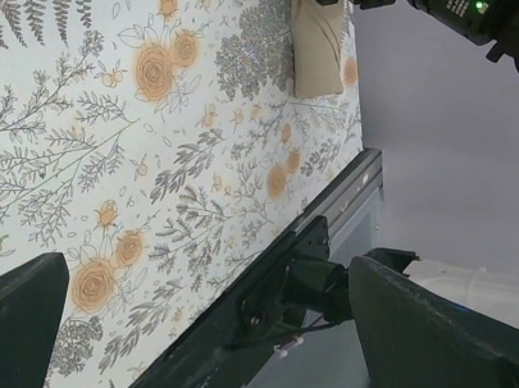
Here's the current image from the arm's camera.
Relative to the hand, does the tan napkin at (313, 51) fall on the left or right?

Right.

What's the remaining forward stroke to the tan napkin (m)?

0.383 m.

